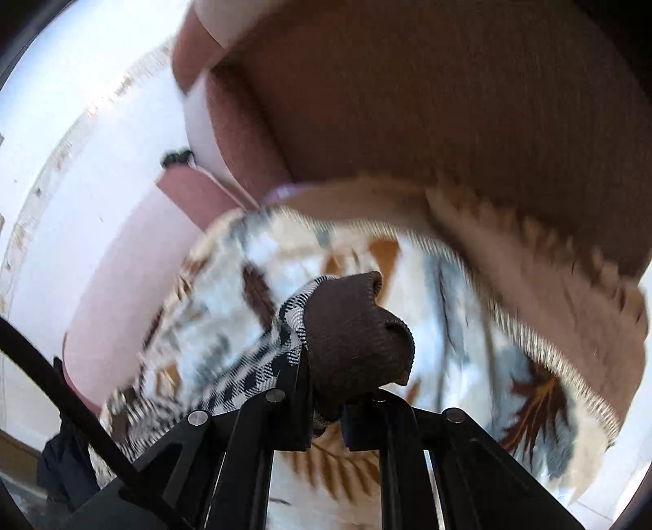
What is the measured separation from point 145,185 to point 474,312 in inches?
35.47

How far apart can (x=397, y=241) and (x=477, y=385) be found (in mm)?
193

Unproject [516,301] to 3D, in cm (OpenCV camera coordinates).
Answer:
(17.8, 2.0, 17.6)

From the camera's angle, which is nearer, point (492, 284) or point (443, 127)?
point (492, 284)

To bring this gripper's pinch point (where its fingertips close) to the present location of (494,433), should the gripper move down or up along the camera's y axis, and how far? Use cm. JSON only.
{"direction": "down", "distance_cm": 9.5}

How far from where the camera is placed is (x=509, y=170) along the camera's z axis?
0.208 m

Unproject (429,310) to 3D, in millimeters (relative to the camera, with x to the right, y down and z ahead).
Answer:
(111, 32, 238)

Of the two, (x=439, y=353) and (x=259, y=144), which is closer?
(x=439, y=353)

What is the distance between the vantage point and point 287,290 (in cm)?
35.5

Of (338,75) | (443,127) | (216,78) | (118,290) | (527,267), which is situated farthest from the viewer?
(118,290)

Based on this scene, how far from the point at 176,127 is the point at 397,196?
75.1cm

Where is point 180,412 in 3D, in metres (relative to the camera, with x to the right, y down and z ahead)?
(-0.237, 0.222, 0.329)

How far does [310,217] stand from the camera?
1.296 ft

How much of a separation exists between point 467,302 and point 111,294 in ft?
2.409

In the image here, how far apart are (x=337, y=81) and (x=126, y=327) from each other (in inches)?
27.83

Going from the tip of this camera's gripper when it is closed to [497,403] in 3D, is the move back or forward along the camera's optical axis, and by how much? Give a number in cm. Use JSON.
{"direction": "forward", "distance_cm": 2.9}

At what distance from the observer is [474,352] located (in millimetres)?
193

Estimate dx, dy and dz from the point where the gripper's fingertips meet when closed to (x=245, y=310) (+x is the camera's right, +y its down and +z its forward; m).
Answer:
(-0.120, 0.012, 0.248)

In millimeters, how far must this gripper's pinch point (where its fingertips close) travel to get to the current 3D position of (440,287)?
171

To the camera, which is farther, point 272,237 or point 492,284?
point 272,237

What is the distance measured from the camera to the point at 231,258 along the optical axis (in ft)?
1.426

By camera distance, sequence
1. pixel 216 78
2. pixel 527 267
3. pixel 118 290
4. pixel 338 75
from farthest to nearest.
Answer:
pixel 118 290, pixel 216 78, pixel 338 75, pixel 527 267

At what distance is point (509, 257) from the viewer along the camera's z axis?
20.0 cm

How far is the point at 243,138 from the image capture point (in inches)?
20.13

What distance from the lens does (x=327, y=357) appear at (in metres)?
0.084

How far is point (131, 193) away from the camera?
60.6cm

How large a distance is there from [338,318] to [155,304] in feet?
1.963
